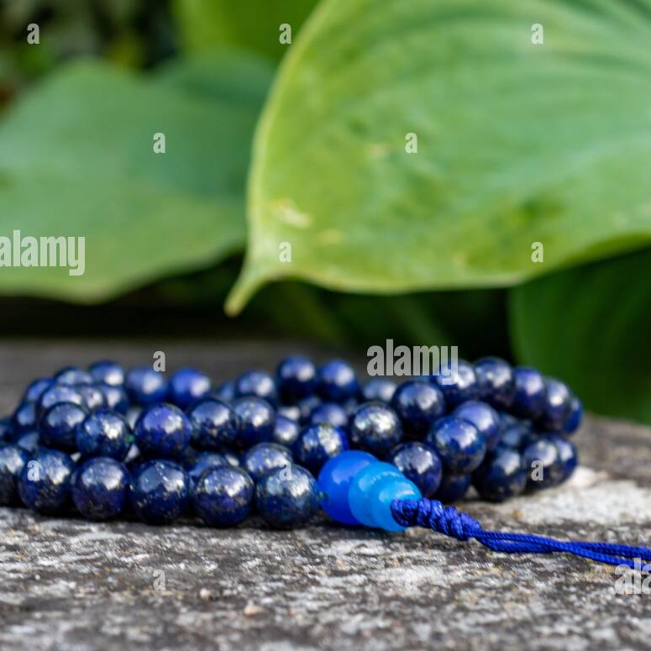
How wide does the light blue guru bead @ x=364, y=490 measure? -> 1.0 centimetres
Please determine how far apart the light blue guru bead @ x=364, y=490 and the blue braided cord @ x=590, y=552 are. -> 3.4 centimetres
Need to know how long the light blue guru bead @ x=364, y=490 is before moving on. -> 1.5 centimetres
